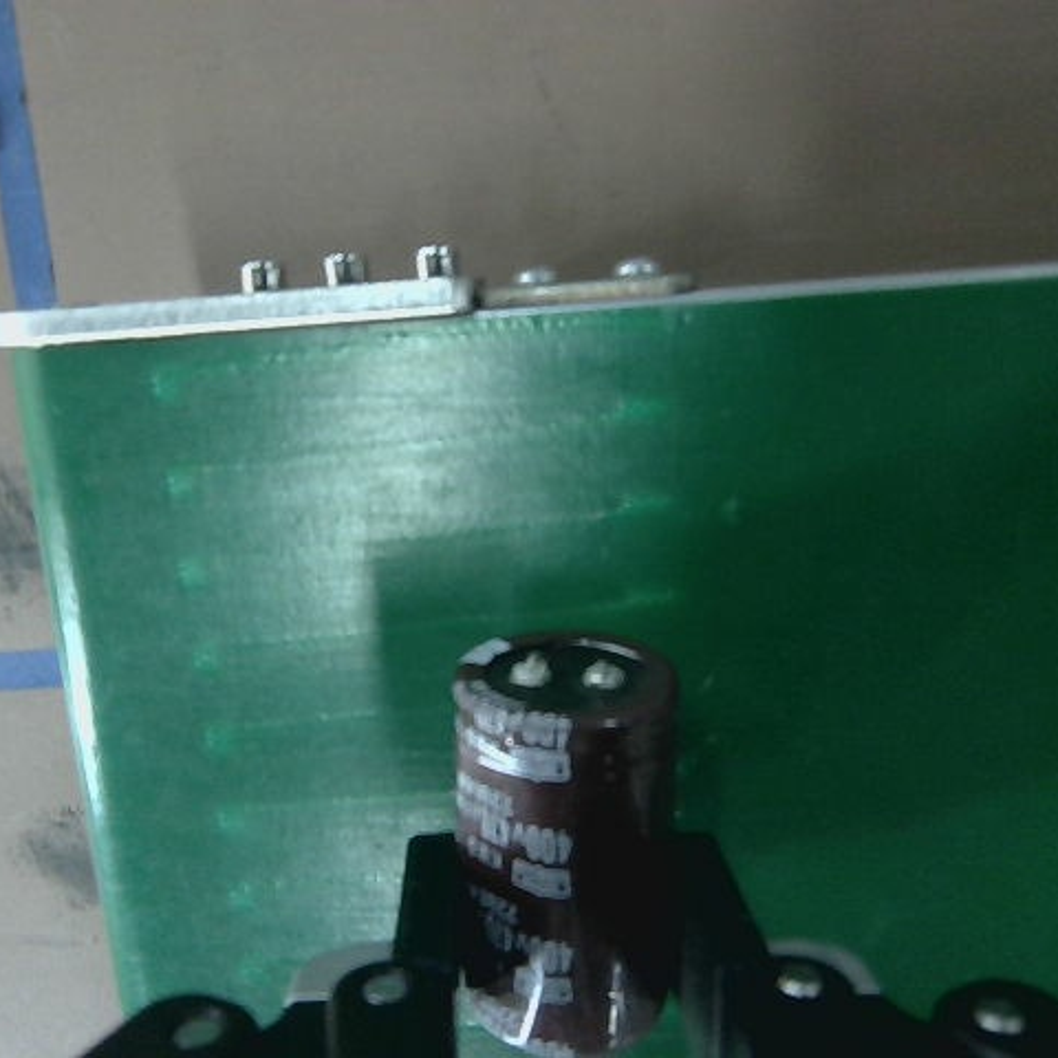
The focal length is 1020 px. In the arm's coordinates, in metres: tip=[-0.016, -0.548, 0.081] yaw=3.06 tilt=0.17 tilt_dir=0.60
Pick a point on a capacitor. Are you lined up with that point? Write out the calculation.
Capacitor: pixel (565, 715)
Spot straight below the gripper: (558, 898)
Error right in the picture ~ 0.002 m
Error up in the picture ~ 0.041 m
Picture right, in the arm's axes = (cos(yaw), sin(yaw)) = (cos(3.06), sin(3.06)) = (-0.997, 0.082)
Picture up, in the arm's axes = (-sin(yaw), cos(yaw)) = (-0.082, -0.997)
Move = error right * picture right + error up * picture up = 0.002 * (-0.997, 0.082) + 0.041 * (-0.082, -0.997) = (-0.005, -0.041) m
Target = tip + move = (-0.016, -0.548) + (-0.005, -0.041) = (-0.021, -0.589) m
Length of the move = sqrt((-0.005)**2 + (-0.041)**2) = 0.041 m
Lined up (within 0.02 m)? 0.041 >= 0.02, so no
